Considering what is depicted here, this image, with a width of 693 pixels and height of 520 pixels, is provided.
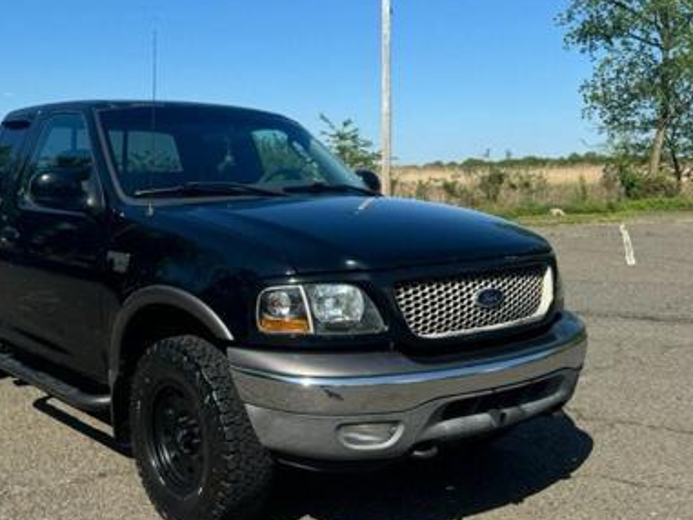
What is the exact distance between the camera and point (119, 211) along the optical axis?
3937mm

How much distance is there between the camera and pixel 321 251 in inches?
131

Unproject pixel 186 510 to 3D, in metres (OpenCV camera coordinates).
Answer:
(-0.65, 1.02, 3.49)

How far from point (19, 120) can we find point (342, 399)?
325 centimetres

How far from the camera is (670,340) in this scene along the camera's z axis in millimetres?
7796

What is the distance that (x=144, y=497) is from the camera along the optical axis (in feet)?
13.2

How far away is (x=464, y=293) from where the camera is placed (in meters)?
3.52

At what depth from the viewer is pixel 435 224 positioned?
386 cm

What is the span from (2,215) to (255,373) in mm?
2502

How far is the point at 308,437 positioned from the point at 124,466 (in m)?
1.72

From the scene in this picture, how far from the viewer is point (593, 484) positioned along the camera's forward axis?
4285 mm

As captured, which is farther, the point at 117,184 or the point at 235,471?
the point at 117,184

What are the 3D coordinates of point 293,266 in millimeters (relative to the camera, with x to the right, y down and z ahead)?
(-197, 24, 3223)

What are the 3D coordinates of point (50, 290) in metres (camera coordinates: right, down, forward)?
(-1.54, 0.15, 4.43)

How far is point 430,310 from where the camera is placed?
340 cm

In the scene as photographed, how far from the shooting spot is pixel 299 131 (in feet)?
17.2

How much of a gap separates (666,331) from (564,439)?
145 inches

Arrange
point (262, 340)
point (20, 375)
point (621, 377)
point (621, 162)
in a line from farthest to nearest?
point (621, 162)
point (621, 377)
point (20, 375)
point (262, 340)

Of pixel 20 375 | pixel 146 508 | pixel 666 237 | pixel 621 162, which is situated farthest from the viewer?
pixel 621 162

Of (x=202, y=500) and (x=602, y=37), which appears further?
(x=602, y=37)

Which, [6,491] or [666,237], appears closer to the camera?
[6,491]

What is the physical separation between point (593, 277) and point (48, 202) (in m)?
9.23

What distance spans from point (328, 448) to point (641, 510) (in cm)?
168
